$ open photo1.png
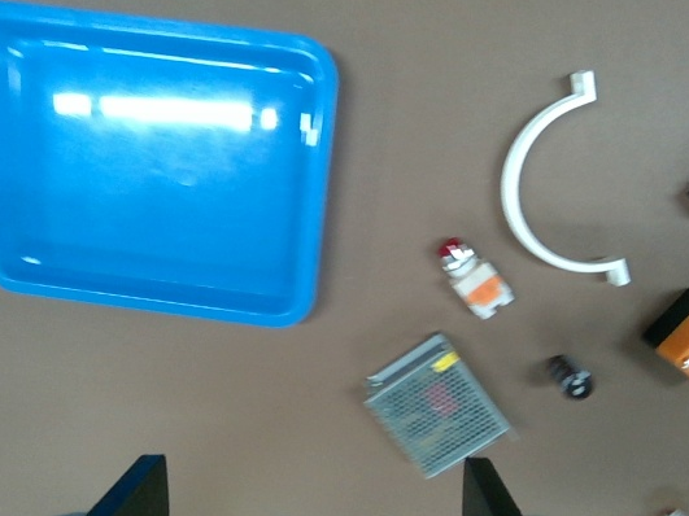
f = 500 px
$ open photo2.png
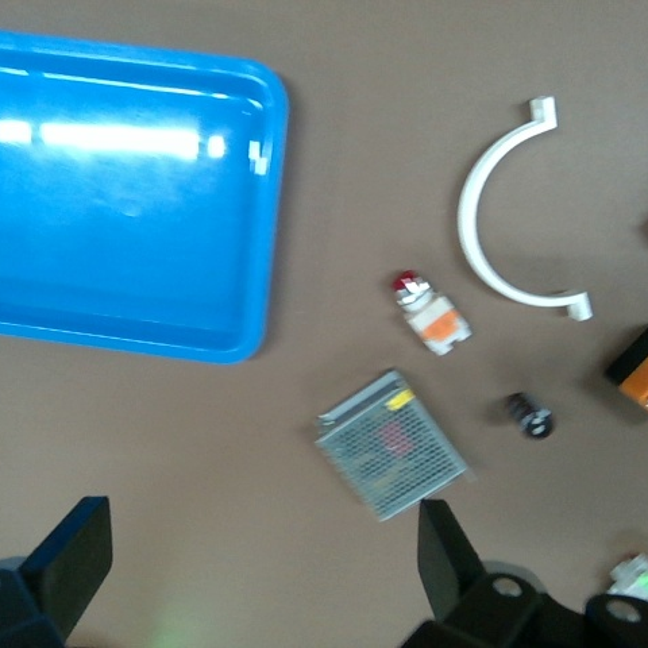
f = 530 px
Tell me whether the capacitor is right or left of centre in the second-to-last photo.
right
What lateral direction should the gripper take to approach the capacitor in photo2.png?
right
